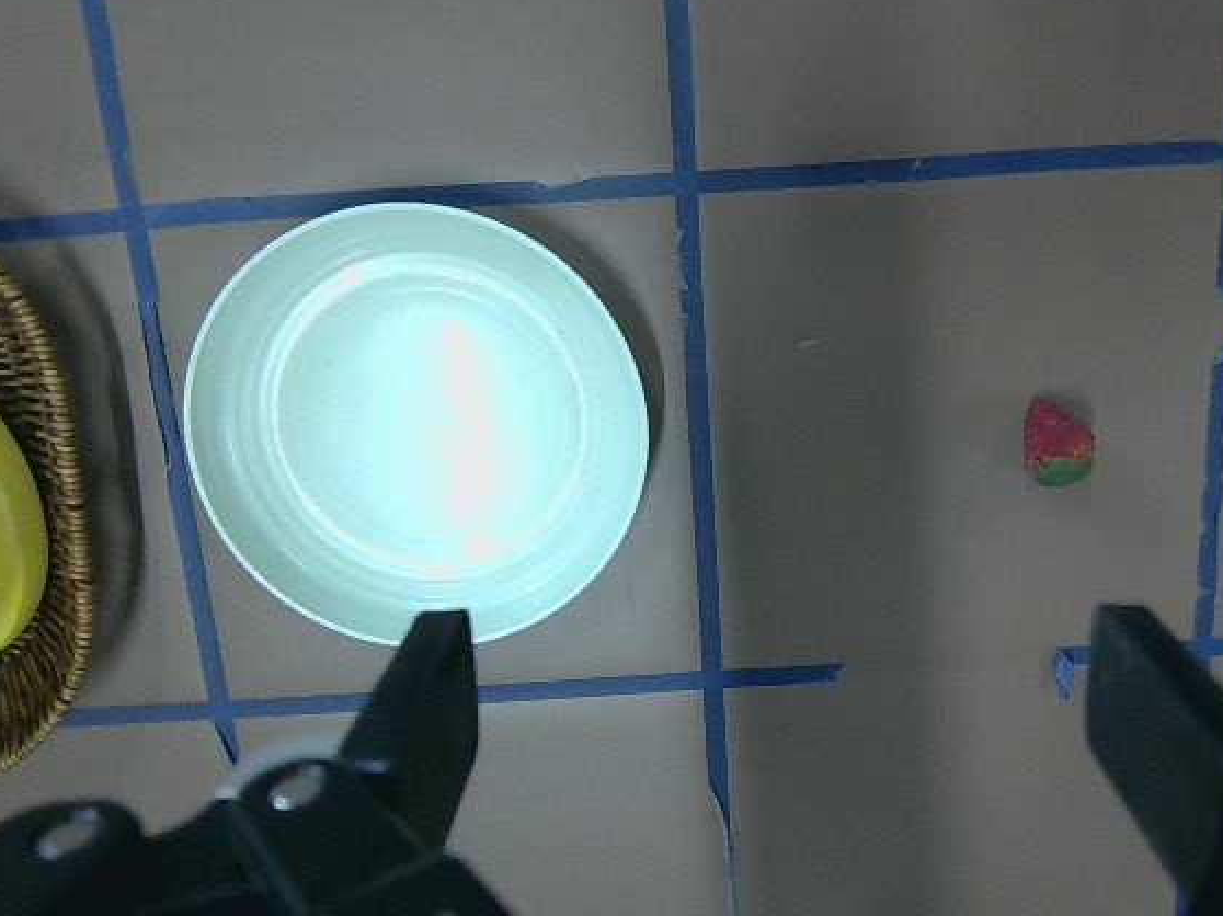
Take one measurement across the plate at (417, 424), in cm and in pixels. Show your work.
Real size ~ 19.9 cm
Edge pixels: (185, 424), (647, 424)
Size in pixels = 647 - 185 = 462 px
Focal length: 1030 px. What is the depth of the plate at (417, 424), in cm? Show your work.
Distance = focal length * real size / size in pixels = 1030 * 19.9 / 462 = 44.4 cm
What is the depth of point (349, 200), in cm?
43.8
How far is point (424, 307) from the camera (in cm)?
44.4
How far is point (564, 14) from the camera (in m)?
0.42
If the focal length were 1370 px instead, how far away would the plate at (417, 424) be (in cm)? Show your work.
Distance = focal length * real size / size in pixels = 1370 * 19.9 / 462 = 59.0 cm
